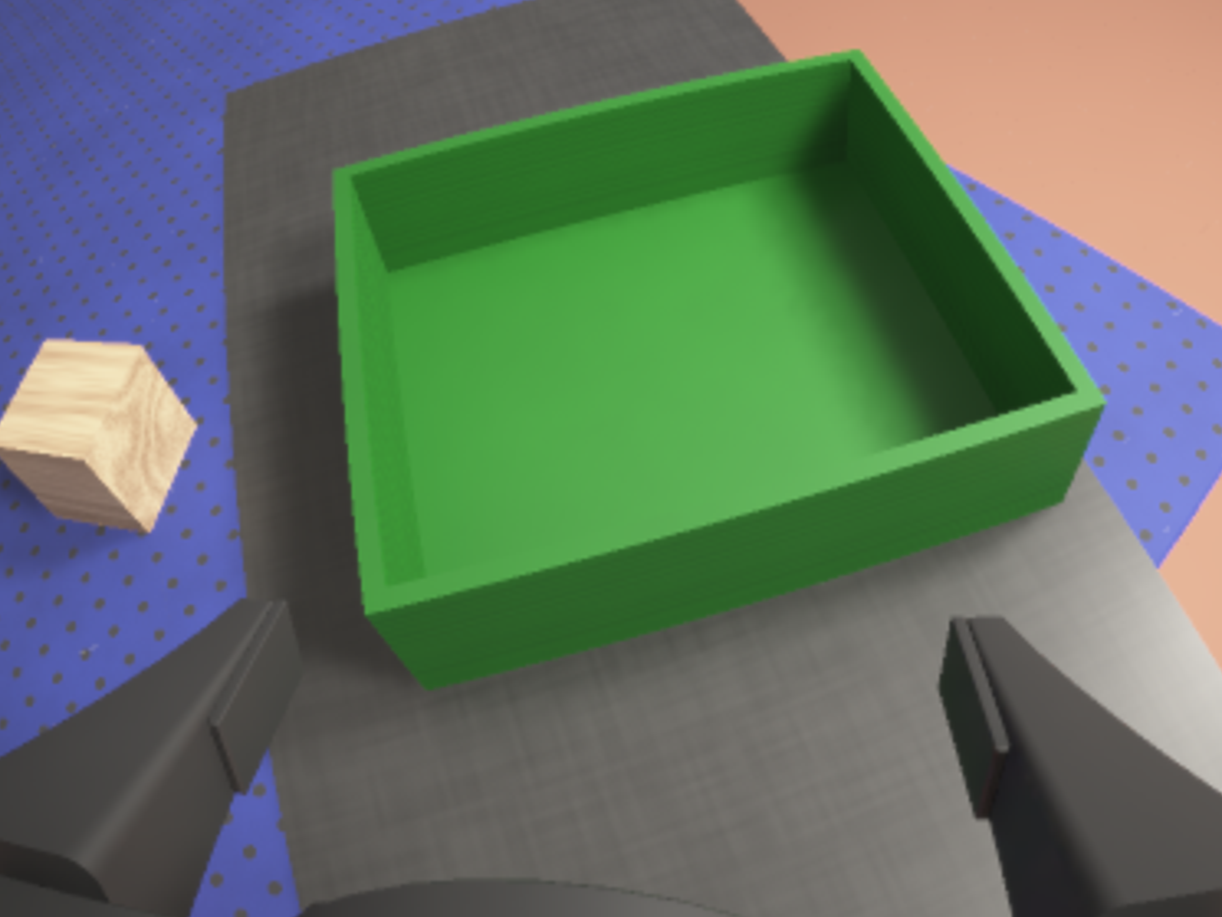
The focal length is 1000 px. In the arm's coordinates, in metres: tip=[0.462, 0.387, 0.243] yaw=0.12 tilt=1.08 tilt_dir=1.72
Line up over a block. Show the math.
Block: pixel (96, 435)
Going straight down, the gripper lands at: (697, 886)
Offset right in the image ≈ -0.221 m
Offset up in the image ≈ 0.134 m
Image right, in the arm's axes = (cos(yaw), sin(yaw)) = (cos(0.12), sin(0.12)) = (0.993, 0.120)
Image up, in the arm's axes = (-sin(yaw), cos(yaw)) = (-0.120, 0.993)
Move = offset right * image right + offset up * image up = -0.221 * (0.993, 0.120) + 0.134 * (-0.120, 0.993) = (-0.236, 0.107) m
Target = tip + move = (0.462, 0.387) + (-0.236, 0.107) = (0.226, 0.494) m
Length of the move = sqrt((-0.236)^2 + 0.107^2) = 0.259 m
Lined up before moving (within 0.02 m)? 0.259 >= 0.02, so no
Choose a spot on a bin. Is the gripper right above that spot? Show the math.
Bin: pixel (678, 366)
Going straight down, the gripper lands at: (697, 886)
Offset right in the image ≈ -0.008 m
Offset up in the image ≈ 0.197 m
Image right, in the arm's axes = (cos(yaw), sin(yaw)) = (cos(0.12), sin(0.12)) = (0.993, 0.120)
Image up, in the arm's axes = (-sin(yaw), cos(yaw)) = (-0.120, 0.993)
Move = offset right * image right + offset up * image up = -0.008 * (0.993, 0.120) + 0.197 * (-0.120, 0.993) = (-0.032, 0.195) m
Target = tip + move = (0.462, 0.387) + (-0.032, 0.195) = (0.430, 0.582) m
Length of the move = sqrt((-0.032)^2 + 0.195^2) = 0.198 m
Lined up (within 0.02 m)? 0.198 >= 0.02, so no
